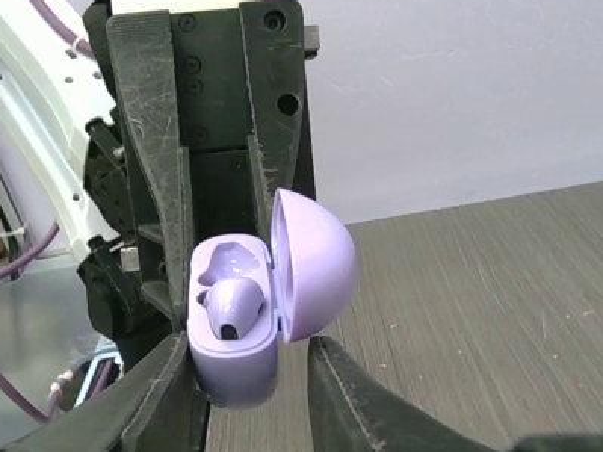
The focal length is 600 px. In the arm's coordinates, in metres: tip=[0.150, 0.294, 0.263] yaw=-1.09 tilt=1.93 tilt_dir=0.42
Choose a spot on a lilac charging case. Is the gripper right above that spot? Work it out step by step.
Lilac charging case: pixel (304, 274)
Spot straight below the gripper: (249, 345)
Error right in the picture ≈ 0.016 m
Error up in the picture ≈ -0.005 m (as if seen from straight overhead; perspective puts the point's pixel above the landing spot)
Picture right, in the arm's axes = (cos(yaw), sin(yaw)) = (cos(-1.09), sin(-1.09)) = (0.462, -0.887)
Picture up, in the arm's axes = (-sin(yaw), cos(yaw)) = (0.887, 0.462)
Move = error right × picture right + error up × picture up = 0.016 × (0.462, -0.887) + (-0.005) × (0.887, 0.462) = (0.003, -0.017) m
New position = tip + move = (0.150, 0.294) + (0.003, -0.017) = (0.153, 0.277) m
Length of the move = √(0.003² + (-0.017)²) = 0.017 m
Lined up (within 0.02 m)? 0.017 < 0.02, so yes
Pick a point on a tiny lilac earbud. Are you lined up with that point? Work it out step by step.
Tiny lilac earbud: pixel (233, 301)
Spot straight below the gripper: (249, 345)
Error right in the picture ≈ -0.001 m
Error up in the picture ≈ -0.005 m (as if seen from straight overhead; perspective puts the point's pixel above the landing spot)
Picture right, in the arm's axes = (cos(yaw), sin(yaw)) = (cos(-1.09), sin(-1.09)) = (0.462, -0.887)
Picture up, in the arm's axes = (-sin(yaw), cos(yaw)) = (0.887, 0.462)
Move = error right × picture right + error up × picture up = -0.001 × (0.462, -0.887) + (-0.005) × (0.887, 0.462) = (-0.005, -0.001) m
New position = tip + move = (0.150, 0.294) + (-0.005, -0.001) = (0.145, 0.293) m
Length of the move = √((-0.005)² + (-0.001)²) = 0.005 m
Lined up (within 0.02 m)? 0.005 < 0.02, so yes
